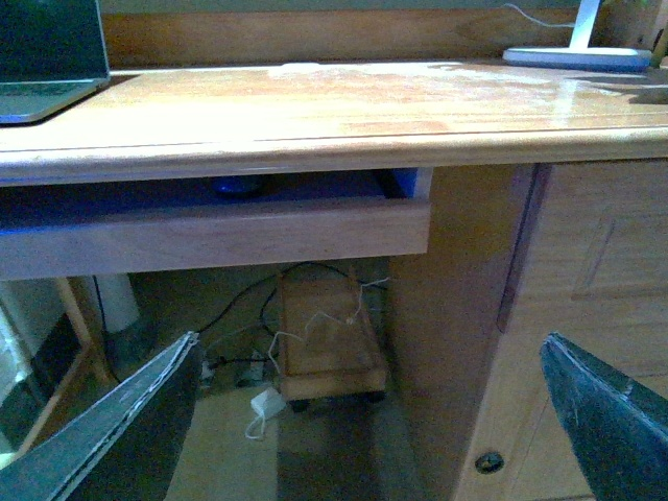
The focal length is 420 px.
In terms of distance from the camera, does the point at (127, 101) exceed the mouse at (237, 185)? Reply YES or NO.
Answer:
YES
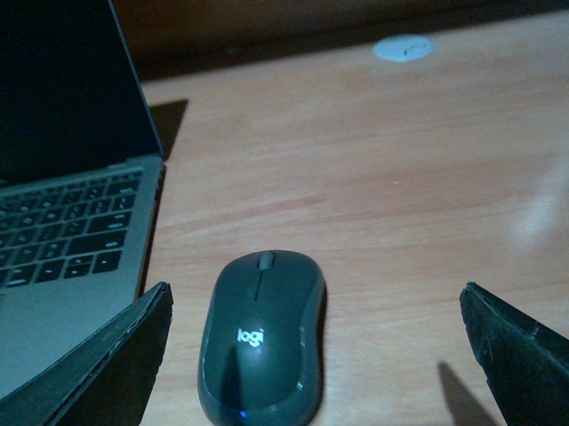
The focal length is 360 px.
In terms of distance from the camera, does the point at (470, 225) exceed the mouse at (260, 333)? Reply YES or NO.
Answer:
YES
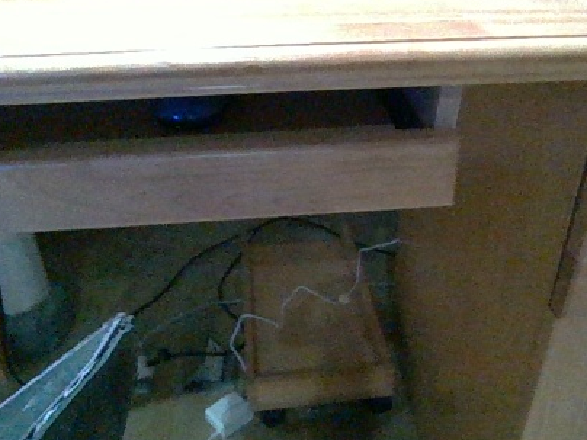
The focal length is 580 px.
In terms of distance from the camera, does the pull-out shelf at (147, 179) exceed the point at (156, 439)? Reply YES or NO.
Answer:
NO
